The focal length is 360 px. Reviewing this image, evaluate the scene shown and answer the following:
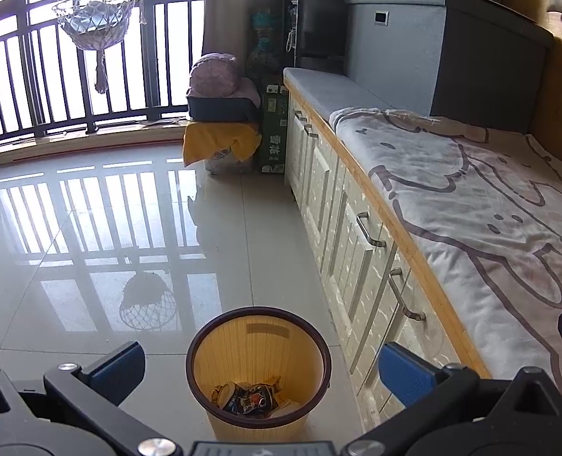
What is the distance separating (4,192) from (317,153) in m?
1.78

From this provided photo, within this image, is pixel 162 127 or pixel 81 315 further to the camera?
pixel 162 127

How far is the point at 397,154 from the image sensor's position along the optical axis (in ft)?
1.94

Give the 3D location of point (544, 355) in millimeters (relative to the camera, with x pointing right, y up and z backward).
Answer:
(246, -109, -244)

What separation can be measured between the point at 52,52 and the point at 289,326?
7.338 feet

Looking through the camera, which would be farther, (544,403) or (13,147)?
(13,147)

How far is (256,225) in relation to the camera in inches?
54.36

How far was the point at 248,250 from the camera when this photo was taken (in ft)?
4.12

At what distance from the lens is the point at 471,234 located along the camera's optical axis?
396mm

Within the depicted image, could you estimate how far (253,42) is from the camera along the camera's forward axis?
68.27 inches

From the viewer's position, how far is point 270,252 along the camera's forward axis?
124.4cm

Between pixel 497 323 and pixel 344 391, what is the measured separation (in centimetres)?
58.3

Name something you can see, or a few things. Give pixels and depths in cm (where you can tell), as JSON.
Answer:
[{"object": "railed window", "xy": [72, 59]}, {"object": "grey storage box", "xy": [443, 54], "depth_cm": 68.0}, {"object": "yellow waste bin", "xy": [258, 391], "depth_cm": 66.8}, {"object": "cartoon-print blanket", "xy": [500, 211], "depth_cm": 46.9}]

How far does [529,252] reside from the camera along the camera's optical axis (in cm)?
38.2

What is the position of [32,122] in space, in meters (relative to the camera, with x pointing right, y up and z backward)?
(-1.696, 0.785, -1.941)

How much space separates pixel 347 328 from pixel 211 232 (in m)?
0.71

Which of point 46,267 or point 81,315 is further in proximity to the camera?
point 46,267

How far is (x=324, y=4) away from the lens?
1238 mm
